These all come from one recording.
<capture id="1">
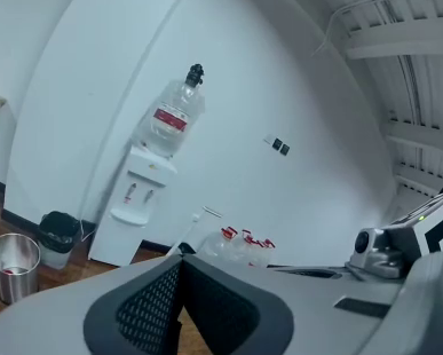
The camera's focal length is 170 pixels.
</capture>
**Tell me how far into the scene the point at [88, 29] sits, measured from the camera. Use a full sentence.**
The camera is separated from the point at [88, 29] by 1.7 feet.

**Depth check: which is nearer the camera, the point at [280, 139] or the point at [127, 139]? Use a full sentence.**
Between the point at [280, 139] and the point at [127, 139], the one that comes first in depth is the point at [127, 139].

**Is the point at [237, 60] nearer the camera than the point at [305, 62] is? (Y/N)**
Y

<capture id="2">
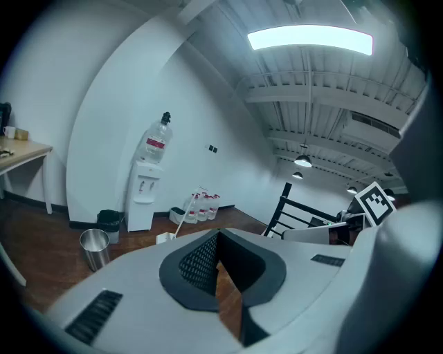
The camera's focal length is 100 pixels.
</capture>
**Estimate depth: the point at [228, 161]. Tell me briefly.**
The point at [228, 161] is at a depth of 7.9 feet.

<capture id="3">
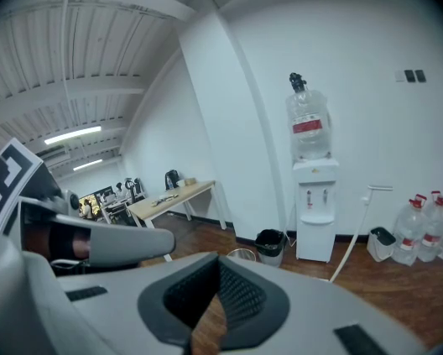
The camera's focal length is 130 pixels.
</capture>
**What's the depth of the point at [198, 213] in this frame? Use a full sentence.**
In camera coordinates, the point at [198, 213] has a depth of 7.2 feet.

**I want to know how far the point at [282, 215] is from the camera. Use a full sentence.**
The estimated depth of the point at [282, 215] from the camera is 3.6 feet.

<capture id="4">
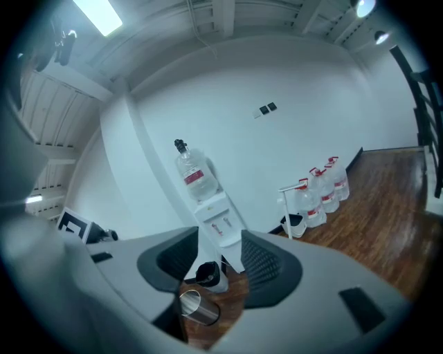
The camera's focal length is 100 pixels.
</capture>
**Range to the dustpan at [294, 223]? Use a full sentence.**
From the lens, the dustpan at [294, 223] is about 3.0 feet away.

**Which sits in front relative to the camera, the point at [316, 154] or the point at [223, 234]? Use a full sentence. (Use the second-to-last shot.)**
Comparing the point at [316, 154] with the point at [223, 234], the nearer to the camera is the point at [316, 154].

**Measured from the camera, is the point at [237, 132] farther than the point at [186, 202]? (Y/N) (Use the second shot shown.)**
Y

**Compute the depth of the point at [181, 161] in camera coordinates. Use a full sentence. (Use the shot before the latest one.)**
The estimated depth of the point at [181, 161] from the camera is 6.7 feet.

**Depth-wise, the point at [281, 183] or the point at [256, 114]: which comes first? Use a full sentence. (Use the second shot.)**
Out of the point at [281, 183] and the point at [256, 114], closest to the camera is the point at [256, 114].

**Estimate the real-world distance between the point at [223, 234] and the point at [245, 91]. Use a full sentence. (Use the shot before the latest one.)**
The vector from the point at [223, 234] to the point at [245, 91] has a length of 5.4 feet.

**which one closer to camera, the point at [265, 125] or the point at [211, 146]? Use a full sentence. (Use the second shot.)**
The nearer to the camera, of the point at [265, 125] and the point at [211, 146], is the point at [211, 146].

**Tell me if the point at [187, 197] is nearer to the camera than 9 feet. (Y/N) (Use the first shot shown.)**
Y

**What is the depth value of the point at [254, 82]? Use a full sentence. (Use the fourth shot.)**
Along the camera's viewing axis, the point at [254, 82] is 3.3 feet out.

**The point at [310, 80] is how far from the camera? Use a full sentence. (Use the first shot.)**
The estimated depth of the point at [310, 80] from the camera is 5.0 feet.

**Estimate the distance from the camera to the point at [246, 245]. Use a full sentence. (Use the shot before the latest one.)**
The z-distance from the camera to the point at [246, 245] is 4.3 feet.

